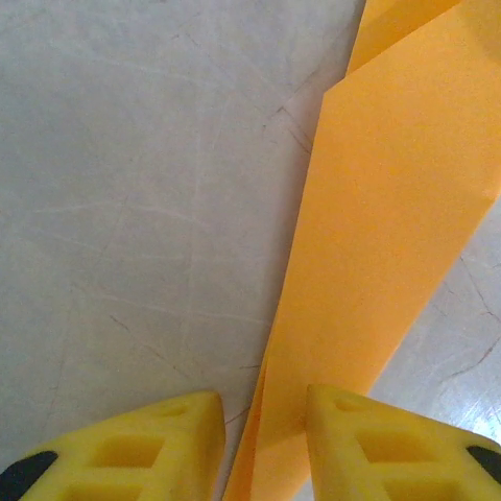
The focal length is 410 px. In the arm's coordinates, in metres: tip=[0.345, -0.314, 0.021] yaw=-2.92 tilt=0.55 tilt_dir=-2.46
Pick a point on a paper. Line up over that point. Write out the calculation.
Paper: at (407, 209)
Going straight down, the gripper lands at: (255, 404)
Error right in the image ≈ 0.039 m
Error up in the image ≈ 0.042 m
Image right, in the arm's axes = (cos(yaw), sin(yaw)) = (cos(-2.92), sin(-2.92)) = (-0.976, -0.220)
Image up, in the arm's axes = (-sin(yaw), cos(yaw)) = (0.220, -0.976)
Move = error right * image right + error up * image up = 0.039 * (-0.976, -0.220) + 0.042 * (0.220, -0.976) = (-0.029, -0.050) m
New position = tip + move = (0.345, -0.314) + (-0.029, -0.050) = (0.316, -0.364) m
Length of the move = sqrt((-0.029)^2 + (-0.050)^2) = 0.058 m
Lined up before moving (within 0.02 m)? 0.058 >= 0.02, so no
